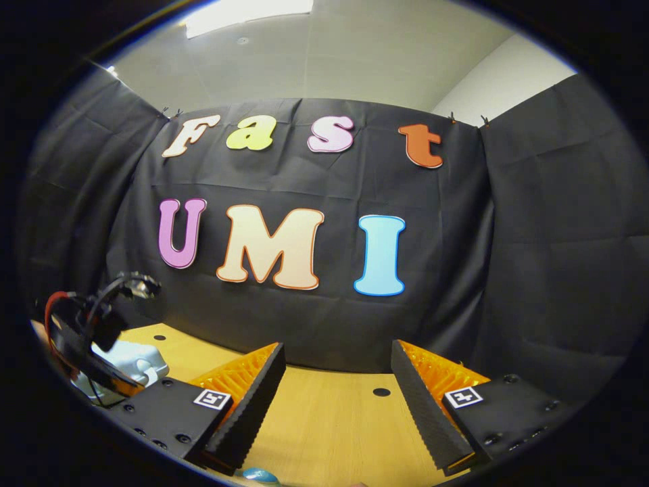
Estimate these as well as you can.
The distance from the camera to the surface at (x=188, y=353) is 56.1cm.
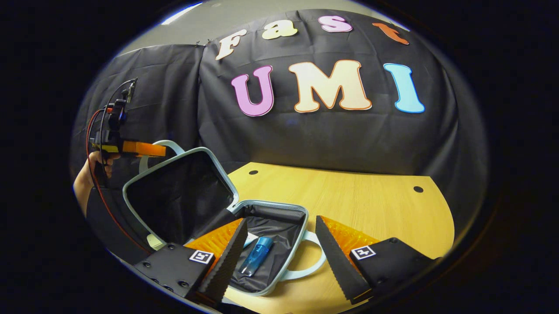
The distance from the camera to the surface at (x=352, y=233) is 9.6cm.
